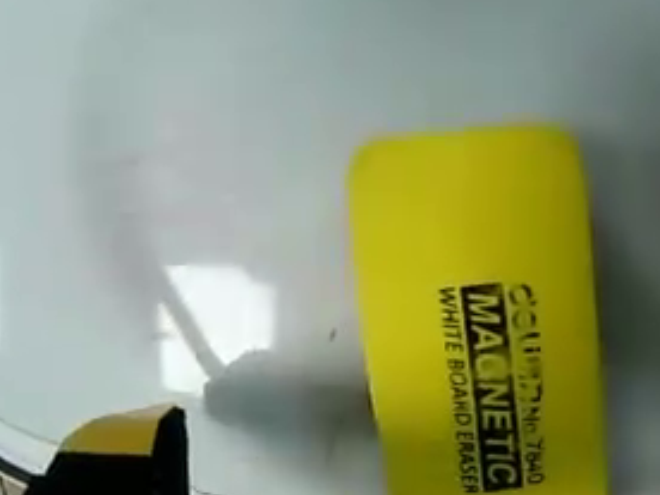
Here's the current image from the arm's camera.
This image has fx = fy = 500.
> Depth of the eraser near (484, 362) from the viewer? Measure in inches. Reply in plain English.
That's 3.8 inches.
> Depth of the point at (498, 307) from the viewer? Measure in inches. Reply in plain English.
That's 3.8 inches.
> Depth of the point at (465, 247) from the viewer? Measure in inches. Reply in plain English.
That's 3.9 inches.
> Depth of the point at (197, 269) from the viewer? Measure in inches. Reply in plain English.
That's 5.5 inches.
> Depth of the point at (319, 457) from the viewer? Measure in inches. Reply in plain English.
That's 5.2 inches.
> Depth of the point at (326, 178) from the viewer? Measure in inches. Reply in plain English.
That's 5.2 inches.
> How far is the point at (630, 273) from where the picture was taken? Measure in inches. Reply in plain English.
It's 4.5 inches away.
